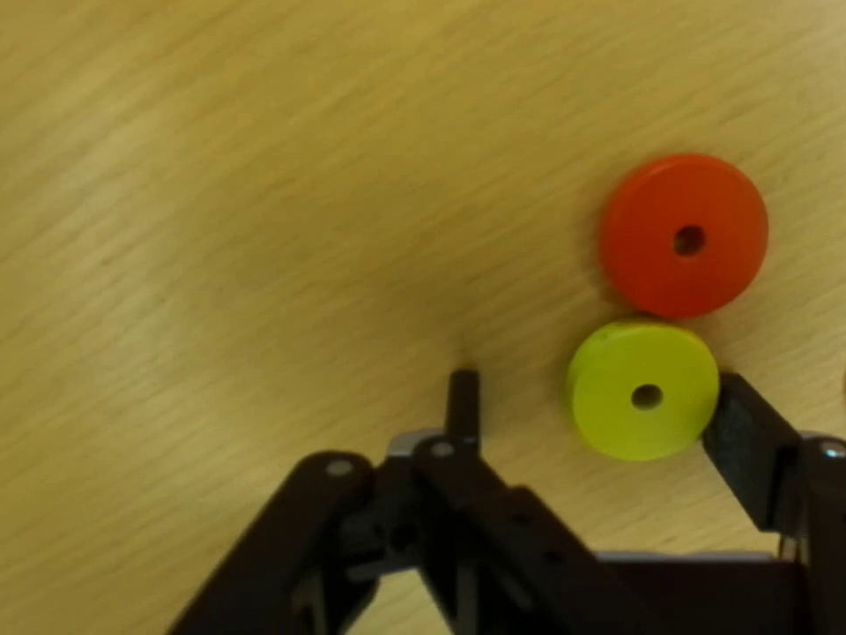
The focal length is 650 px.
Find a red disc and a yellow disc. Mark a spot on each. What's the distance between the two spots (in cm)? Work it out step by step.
Red disc: at (682, 241), depth ≈ 14.6 cm
Yellow disc: at (642, 376), depth ≈ 15.4 cm
Gap in the image plane ≈ 3.2 cm
Depth gap = 15.4 − 14.6 = 0.8 cm
Total distance = √(gap in the image plane² + depth gap²) = √(3.2² + 0.8²) = 3.3 cm
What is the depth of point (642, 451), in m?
0.161
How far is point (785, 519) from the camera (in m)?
0.127
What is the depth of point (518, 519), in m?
0.095
